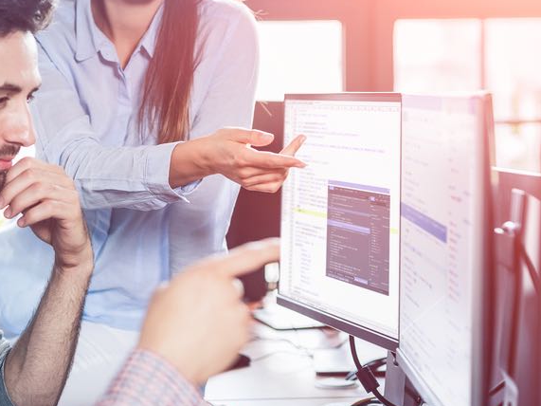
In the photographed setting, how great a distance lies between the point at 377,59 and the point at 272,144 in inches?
46.4

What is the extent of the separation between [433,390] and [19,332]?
95cm

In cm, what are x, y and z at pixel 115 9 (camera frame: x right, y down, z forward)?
(-33, -41, 181)

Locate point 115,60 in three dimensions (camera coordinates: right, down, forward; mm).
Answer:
(-320, -295, 1780)

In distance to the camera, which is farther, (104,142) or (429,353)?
(104,142)

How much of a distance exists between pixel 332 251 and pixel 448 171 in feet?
1.45

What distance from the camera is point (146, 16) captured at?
1.81 m

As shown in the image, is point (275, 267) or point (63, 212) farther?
point (275, 267)

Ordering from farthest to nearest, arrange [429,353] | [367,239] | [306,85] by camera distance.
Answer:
[306,85], [367,239], [429,353]

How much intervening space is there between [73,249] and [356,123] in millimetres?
504

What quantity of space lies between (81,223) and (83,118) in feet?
1.12

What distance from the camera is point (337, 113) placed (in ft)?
4.73

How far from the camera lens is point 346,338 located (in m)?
2.07

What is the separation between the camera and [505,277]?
113 cm

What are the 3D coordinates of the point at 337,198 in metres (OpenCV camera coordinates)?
(0.11, -0.01, 1.45)

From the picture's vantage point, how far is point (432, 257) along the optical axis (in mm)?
1142

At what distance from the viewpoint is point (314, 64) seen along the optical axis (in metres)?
3.21

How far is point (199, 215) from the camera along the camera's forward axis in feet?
5.97

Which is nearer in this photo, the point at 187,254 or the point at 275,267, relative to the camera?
the point at 187,254

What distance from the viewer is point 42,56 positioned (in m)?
1.75

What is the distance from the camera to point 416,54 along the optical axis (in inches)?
128

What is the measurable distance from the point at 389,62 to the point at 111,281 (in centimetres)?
175

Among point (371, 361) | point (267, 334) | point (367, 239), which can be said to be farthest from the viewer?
point (267, 334)
